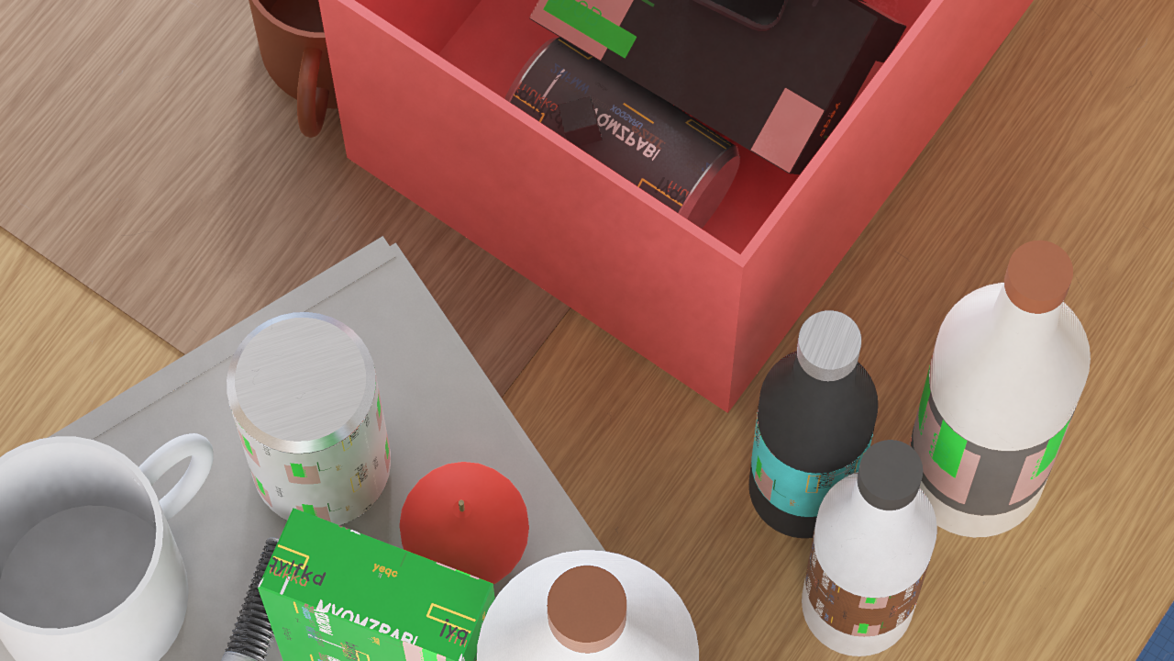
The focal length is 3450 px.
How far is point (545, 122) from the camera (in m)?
1.875
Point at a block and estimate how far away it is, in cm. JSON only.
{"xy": [580, 121], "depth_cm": 184.5}
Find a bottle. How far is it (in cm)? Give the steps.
Position in the image: (869, 553)
Endpoints: (814, 533), (928, 561)
Span in pixels = sqrt((928 - 814)^2 + (561 - 533)^2) = 117 px
Actual span: about 5.8 cm
Distance from the camera = focal length * actual span / span in pixels = 3450 * 5.8 / 117 = 171.0 cm
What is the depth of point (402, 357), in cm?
165.3
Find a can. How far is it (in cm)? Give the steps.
Position in the image: (310, 417)
Endpoints: (239, 434), (381, 406)
Span in pixels = sqrt((381 - 239)^2 + (434 - 406)^2) = 145 px
Actual span: about 6.4 cm
Distance from the camera = focal length * actual span / span in pixels = 3450 * 6.4 / 145 = 152.3 cm
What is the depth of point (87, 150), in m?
1.936
